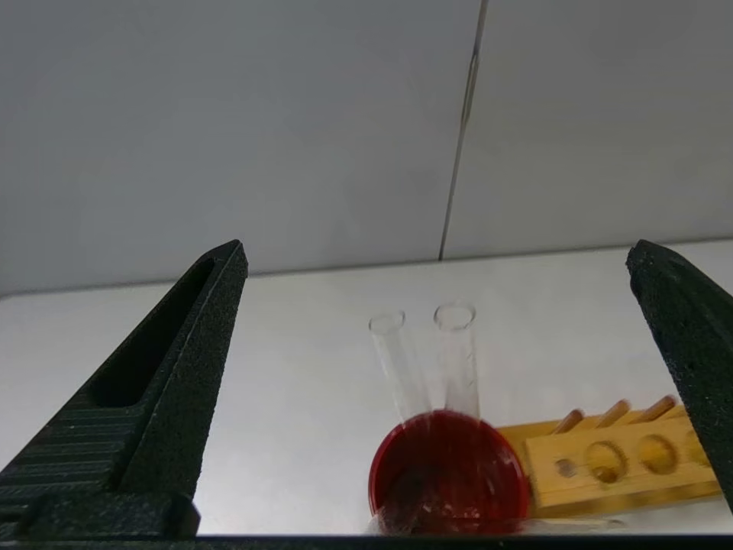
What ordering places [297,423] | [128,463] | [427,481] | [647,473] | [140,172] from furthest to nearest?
[297,423], [140,172], [427,481], [647,473], [128,463]

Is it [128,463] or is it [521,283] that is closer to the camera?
[128,463]

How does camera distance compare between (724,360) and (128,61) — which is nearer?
(724,360)

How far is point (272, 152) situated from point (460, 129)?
0.12 meters

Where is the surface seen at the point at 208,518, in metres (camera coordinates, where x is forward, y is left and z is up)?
(0.329, 0.102, -0.159)

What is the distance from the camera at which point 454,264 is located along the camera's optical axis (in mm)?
439

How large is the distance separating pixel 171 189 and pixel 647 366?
0.38m

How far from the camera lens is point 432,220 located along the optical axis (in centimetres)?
39.5

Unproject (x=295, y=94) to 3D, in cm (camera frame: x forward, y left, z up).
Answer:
(29.3, 4.1, 10.7)

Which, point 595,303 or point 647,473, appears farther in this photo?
point 595,303

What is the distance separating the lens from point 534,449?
26.0 cm

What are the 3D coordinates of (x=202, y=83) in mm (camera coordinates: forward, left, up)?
(284, 92, 108)

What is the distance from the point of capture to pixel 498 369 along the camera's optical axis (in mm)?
380

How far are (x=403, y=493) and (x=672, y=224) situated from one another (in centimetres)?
33.6

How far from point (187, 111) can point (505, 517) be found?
0.959 ft

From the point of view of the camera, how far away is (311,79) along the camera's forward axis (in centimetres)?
28.5

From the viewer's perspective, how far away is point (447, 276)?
0.43m

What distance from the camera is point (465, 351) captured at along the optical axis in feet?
1.28

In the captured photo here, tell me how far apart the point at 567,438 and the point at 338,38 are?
0.25 metres

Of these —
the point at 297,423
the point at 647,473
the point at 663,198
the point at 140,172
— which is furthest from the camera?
the point at 663,198

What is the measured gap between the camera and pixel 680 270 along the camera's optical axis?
0.328ft

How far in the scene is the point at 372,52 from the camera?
27.4cm

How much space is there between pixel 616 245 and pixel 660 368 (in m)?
0.12
